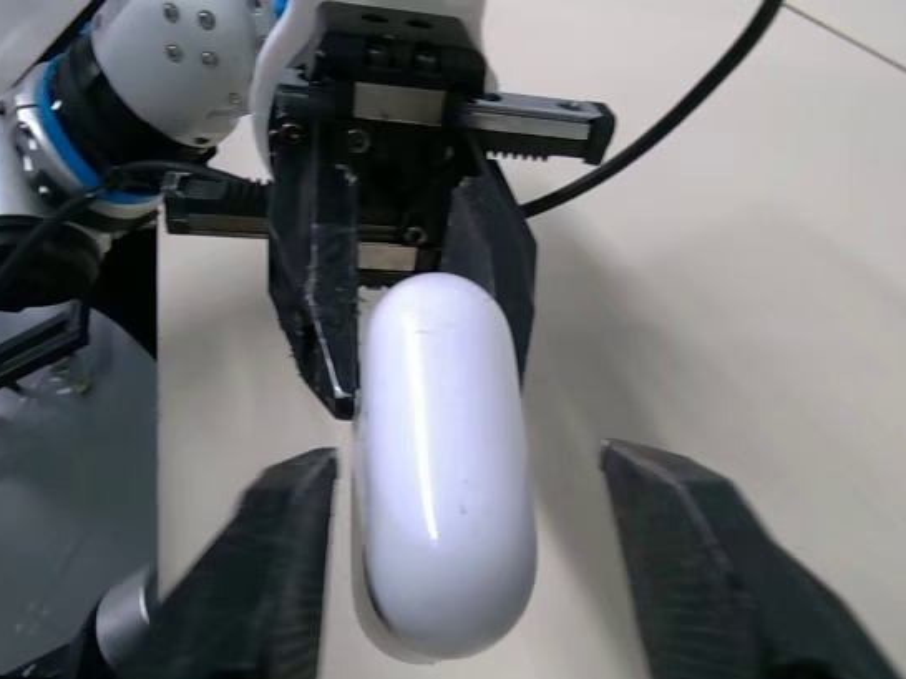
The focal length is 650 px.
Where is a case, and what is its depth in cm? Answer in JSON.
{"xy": [445, 465], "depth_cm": 7.7}
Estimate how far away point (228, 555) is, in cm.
6.9
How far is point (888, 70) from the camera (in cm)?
29.2
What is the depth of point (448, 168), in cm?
15.1
